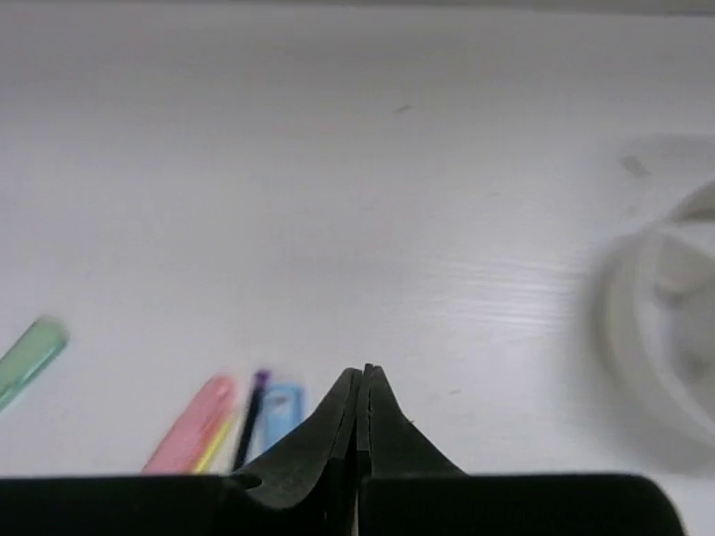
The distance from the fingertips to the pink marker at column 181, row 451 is 25.4 centimeters.
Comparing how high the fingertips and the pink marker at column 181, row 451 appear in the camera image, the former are higher.
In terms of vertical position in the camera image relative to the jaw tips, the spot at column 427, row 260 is further up.
